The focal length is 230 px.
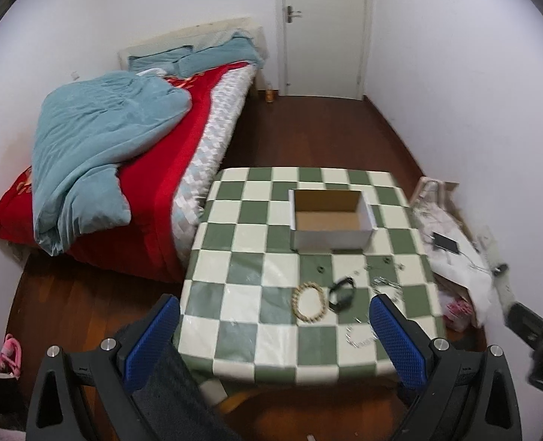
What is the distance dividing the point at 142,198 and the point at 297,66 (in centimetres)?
213.1

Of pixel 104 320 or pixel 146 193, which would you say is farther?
pixel 104 320

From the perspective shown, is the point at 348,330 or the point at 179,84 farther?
the point at 179,84

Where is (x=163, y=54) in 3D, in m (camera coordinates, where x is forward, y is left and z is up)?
(1.658, 1.076, 1.668)

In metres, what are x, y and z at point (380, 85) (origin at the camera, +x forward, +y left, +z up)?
(1.699, -1.006, 1.265)

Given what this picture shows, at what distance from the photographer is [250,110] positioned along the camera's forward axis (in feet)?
6.50

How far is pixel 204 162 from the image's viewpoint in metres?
0.72

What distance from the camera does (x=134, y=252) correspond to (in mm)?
638

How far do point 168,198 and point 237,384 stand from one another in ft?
1.57

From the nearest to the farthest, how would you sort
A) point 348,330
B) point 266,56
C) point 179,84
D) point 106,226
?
1. point 348,330
2. point 106,226
3. point 179,84
4. point 266,56

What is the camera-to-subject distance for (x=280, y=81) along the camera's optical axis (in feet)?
6.86

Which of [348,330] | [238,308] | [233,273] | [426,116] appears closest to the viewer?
[348,330]

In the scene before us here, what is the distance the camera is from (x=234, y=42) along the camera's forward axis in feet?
5.27

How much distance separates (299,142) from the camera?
5.180 ft

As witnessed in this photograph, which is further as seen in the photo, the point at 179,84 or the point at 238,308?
the point at 179,84

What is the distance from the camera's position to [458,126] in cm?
80.9

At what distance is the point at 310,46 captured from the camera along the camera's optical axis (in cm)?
175.2

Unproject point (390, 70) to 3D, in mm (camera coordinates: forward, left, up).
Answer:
(1434, -989, 1266)

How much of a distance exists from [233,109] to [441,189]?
42.55 inches

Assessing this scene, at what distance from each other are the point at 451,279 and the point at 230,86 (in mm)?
1481

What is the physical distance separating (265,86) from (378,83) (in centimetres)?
115.3

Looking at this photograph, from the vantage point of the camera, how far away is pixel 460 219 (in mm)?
836

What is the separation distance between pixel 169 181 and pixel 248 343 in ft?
1.55
